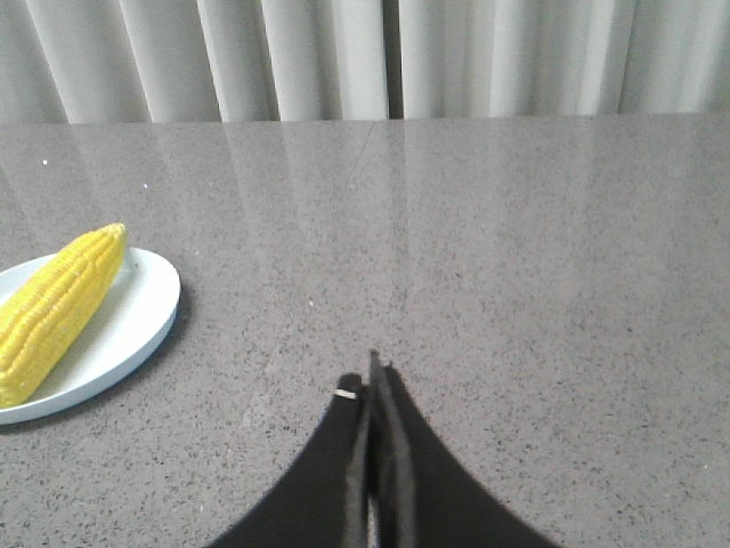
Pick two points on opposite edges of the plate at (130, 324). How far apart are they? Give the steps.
Physical size ≈ 14.4 cm
Opposite edges: (50, 414), (169, 264)
Size in the image = sqrt((169 - 50)^2 + (414 - 264)^2) = 191 px
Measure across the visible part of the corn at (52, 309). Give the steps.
Physical size ≈ 5.0 cm
Opposite edges: (23, 286), (80, 330)
Size in the image = sqrt((80 - 23)^2 + (330 - 286)^2) = 72 px
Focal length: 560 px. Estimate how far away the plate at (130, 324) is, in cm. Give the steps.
Depth = focal length * physical size / size in the image = 560 * 14.4 / 191 = 42.2 cm
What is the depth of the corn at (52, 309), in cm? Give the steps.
Depth = focal length * physical size / size in the image = 560 * 5.0 / 72 = 38.9 cm
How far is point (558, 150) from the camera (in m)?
0.64
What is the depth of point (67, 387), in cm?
36.6
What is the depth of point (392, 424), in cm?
9.0
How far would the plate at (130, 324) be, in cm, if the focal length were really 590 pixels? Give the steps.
Depth = focal length * physical size / size in the image = 590 * 14.4 / 191 = 44.5 cm
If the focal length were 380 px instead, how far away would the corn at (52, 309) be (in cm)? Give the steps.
Depth = focal length * physical size / size in the image = 380 * 5.0 / 72 = 26.4 cm
